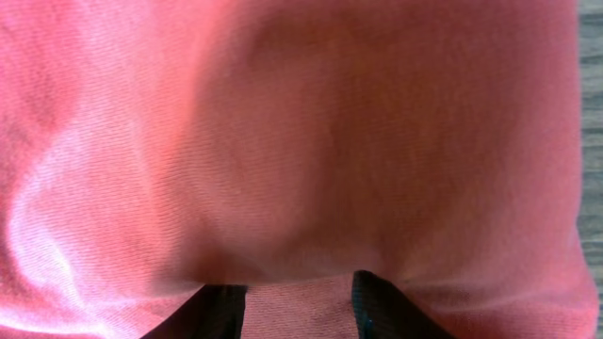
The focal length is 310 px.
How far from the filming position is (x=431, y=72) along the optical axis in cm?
7.4

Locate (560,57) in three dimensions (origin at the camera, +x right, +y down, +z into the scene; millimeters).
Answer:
(62, -26, 72)

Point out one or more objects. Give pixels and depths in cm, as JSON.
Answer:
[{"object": "red cloth", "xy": [301, 141], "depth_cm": 7.7}]

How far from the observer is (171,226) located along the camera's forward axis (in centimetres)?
8.3

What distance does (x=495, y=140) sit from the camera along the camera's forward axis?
7.7cm

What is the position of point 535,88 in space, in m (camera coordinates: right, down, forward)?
(0.058, -0.019, 0.074)

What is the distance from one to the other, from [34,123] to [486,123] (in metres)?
0.116

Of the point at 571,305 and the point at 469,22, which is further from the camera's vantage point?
the point at 571,305

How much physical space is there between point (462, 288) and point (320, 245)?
0.142 feet

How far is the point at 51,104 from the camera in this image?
7.7cm

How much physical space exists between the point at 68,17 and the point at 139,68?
19mm

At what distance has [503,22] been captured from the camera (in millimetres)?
70

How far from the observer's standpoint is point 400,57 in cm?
7.3

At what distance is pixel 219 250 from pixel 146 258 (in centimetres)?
2.0

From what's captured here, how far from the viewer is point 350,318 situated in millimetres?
96

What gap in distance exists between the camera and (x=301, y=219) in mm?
82

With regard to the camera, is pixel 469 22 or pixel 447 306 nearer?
pixel 469 22
